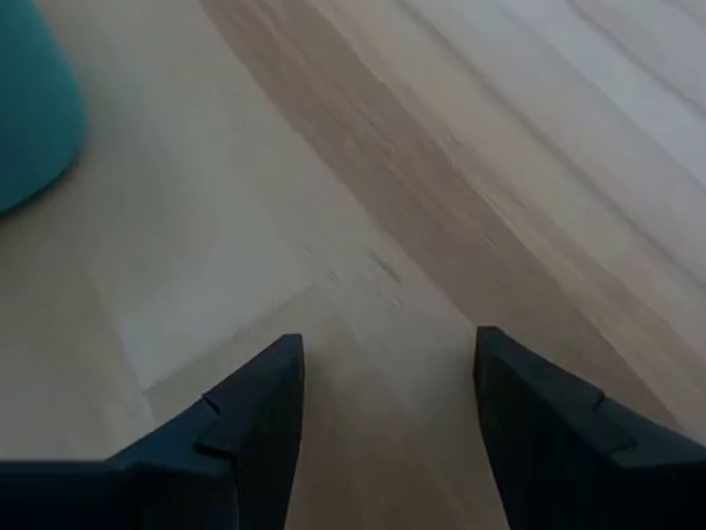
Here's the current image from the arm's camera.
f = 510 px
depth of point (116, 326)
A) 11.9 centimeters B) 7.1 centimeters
A) 11.9 centimeters
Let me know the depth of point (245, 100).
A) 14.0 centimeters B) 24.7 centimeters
A) 14.0 centimeters
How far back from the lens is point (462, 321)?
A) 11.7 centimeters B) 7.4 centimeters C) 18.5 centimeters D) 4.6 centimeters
A) 11.7 centimeters
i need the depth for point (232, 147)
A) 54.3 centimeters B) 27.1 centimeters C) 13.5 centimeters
C) 13.5 centimeters
